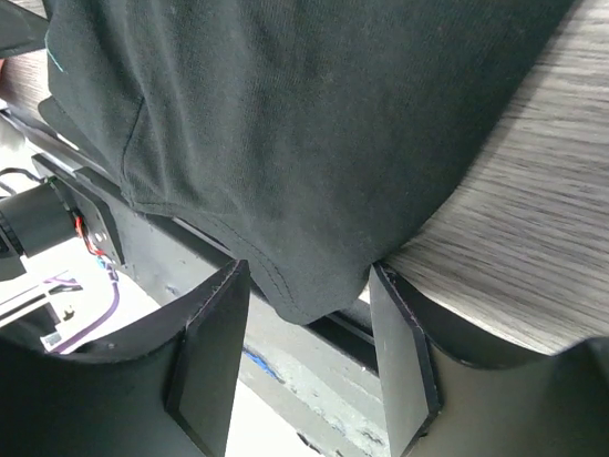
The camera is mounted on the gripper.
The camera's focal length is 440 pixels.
The surface at (31, 173) sits 513mm from the camera.
Of the surface at (55, 429) and the surface at (468, 224), nearest the camera position is the surface at (55, 429).
From the viewpoint of this photo, the surface at (209, 325) is 97mm away.
The z-distance from the camera to the surface at (443, 141) is 102mm.
Looking through the camera, the surface at (147, 385) is about 62mm away.
